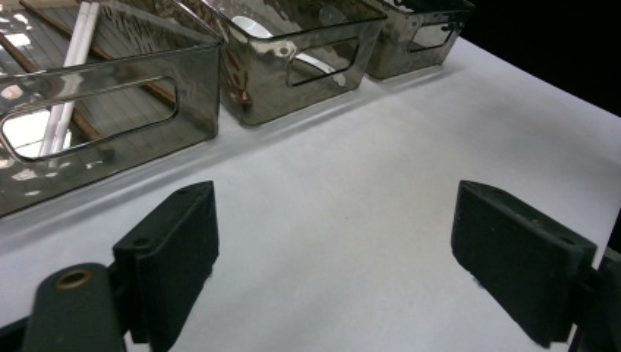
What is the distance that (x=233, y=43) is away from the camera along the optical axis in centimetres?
21.9

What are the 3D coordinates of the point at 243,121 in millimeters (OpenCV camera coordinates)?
(-54, -45, 258)

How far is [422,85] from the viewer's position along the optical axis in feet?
1.26

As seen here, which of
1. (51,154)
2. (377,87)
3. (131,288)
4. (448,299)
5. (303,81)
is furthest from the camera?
(377,87)

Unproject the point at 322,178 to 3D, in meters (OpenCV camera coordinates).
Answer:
(0.010, 0.001, 0.241)

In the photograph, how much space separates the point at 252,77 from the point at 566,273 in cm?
20.7

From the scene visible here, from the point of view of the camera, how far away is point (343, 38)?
10.30 inches

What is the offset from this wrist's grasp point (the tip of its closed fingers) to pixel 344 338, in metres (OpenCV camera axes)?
(0.009, 0.077, 0.052)

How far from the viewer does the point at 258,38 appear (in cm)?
20.7

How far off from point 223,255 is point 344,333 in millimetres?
79

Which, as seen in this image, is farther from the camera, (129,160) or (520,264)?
(129,160)

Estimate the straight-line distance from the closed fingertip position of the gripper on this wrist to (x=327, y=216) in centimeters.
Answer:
10.6

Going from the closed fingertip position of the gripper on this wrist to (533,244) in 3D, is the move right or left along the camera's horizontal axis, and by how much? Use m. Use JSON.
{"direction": "right", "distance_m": 0.039}

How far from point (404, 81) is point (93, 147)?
32.6cm

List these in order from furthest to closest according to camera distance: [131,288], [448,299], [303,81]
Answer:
[303,81], [448,299], [131,288]

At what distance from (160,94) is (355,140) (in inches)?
6.57

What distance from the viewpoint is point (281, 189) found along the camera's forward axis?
22.4cm

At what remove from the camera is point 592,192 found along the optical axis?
1.014 feet

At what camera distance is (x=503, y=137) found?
1.127ft

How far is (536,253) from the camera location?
67mm

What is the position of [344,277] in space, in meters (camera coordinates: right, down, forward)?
(0.021, 0.060, 0.189)

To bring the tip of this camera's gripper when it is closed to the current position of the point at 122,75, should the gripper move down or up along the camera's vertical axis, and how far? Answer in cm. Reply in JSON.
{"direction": "up", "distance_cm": 5.9}

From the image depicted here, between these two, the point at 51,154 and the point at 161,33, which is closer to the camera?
the point at 51,154

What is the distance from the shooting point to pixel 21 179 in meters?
0.16

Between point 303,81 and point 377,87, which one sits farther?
point 377,87

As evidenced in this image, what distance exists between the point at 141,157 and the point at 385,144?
0.20m

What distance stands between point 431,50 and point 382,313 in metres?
0.33
